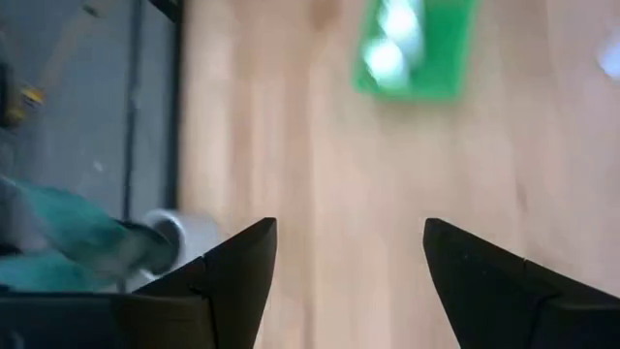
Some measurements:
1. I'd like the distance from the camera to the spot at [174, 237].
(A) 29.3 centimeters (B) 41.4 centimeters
(B)
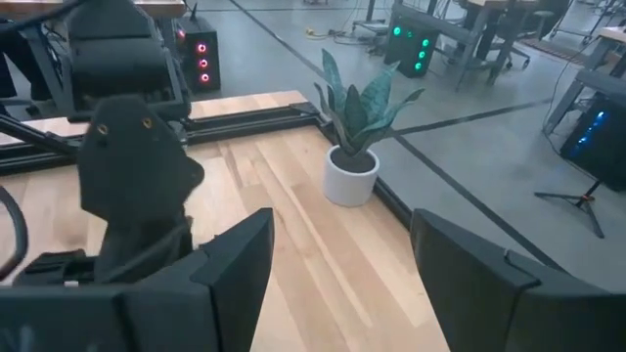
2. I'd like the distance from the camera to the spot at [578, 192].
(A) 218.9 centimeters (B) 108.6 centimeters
(A)
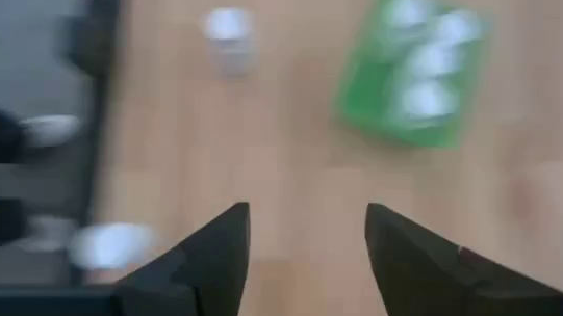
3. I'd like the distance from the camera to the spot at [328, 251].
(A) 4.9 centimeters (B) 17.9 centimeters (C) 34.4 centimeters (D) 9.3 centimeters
(C)
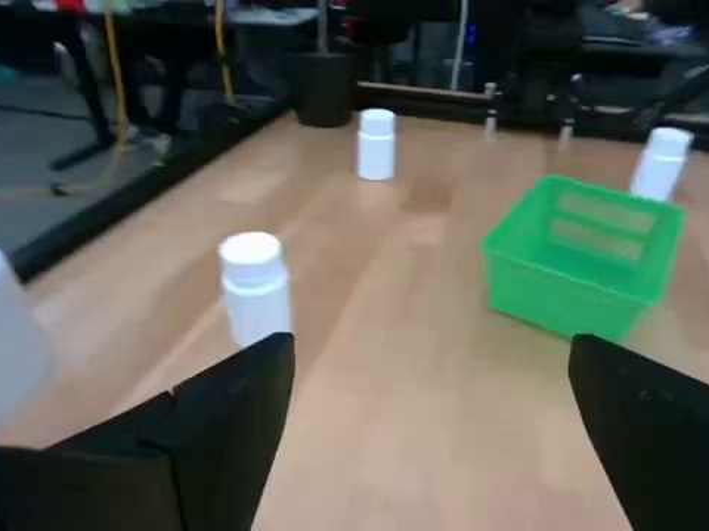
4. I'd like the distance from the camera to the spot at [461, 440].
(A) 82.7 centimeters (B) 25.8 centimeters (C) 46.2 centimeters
(B)
